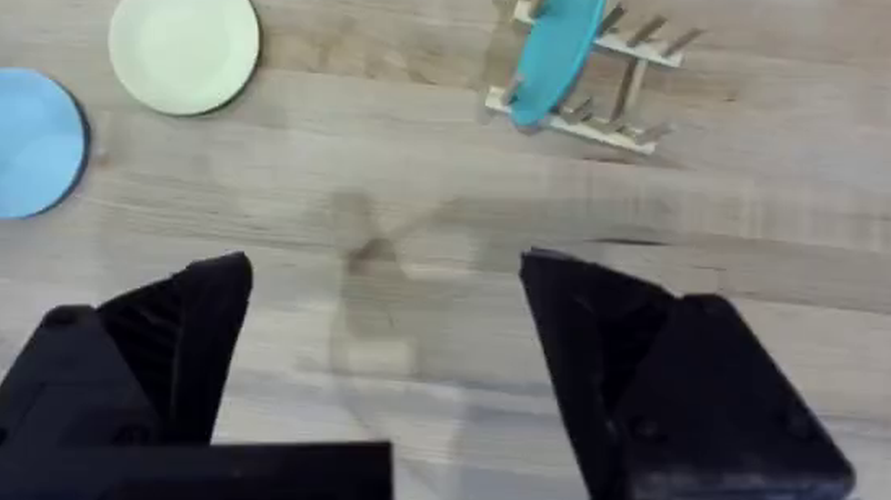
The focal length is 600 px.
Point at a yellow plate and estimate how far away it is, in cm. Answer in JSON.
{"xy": [184, 36], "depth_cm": 45.5}
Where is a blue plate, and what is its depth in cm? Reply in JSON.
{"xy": [12, 144], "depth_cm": 45.7}
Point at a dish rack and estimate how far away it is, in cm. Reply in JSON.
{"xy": [619, 92], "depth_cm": 44.9}
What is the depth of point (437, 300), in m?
0.448
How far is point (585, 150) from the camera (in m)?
0.448
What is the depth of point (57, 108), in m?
0.455
